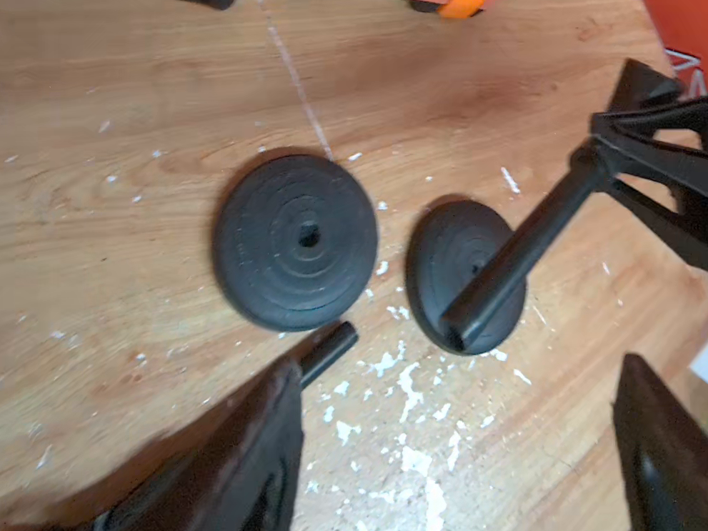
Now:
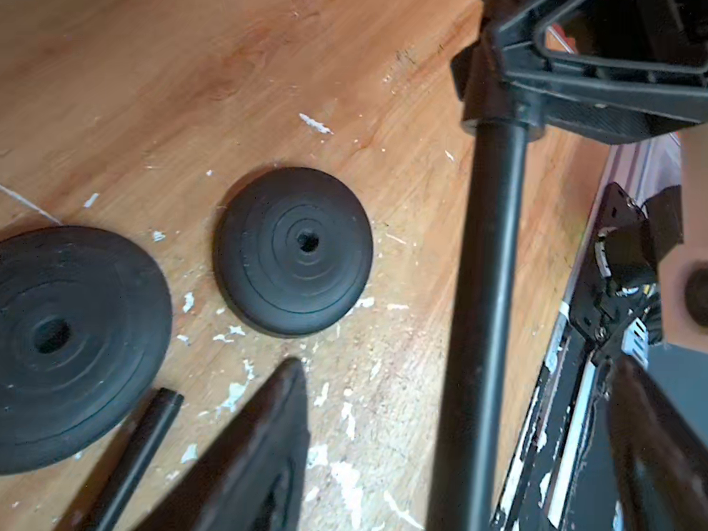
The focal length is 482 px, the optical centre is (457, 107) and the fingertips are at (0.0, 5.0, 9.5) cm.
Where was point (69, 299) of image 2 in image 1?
[326, 217]
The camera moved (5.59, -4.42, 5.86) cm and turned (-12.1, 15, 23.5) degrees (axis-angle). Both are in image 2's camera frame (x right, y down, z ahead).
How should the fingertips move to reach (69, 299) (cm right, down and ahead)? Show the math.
Match in image 1: (326, 217)
Lens distortion: small
Corrected for the turn = (326, 217) rotated by (12.1, -15, -23.5) degrees = (228, 193)
Parallax in x = 228 - 69 = 159 px
Pixels from centre = 228 - 457 = -229 px
Depth = (focal length * move right - pixels from centre * move ahead) / parallax = (482 * 5.59 - (-229) * 5.86) / 159 = (2694.38 - (-1341.94)) / 159 = 4036.32 / 159 = 25.4 cm
Right of the camera: about -20.5 cm
Down from the camera: about 9.5 cm
Offset = (right, down, depth) - fingertips = (-20.5, 9.5, 25.4) - (0.0, 5.0, 9.5) = (-20.5, 4.5, 15.9) cm
Between the fingers? no
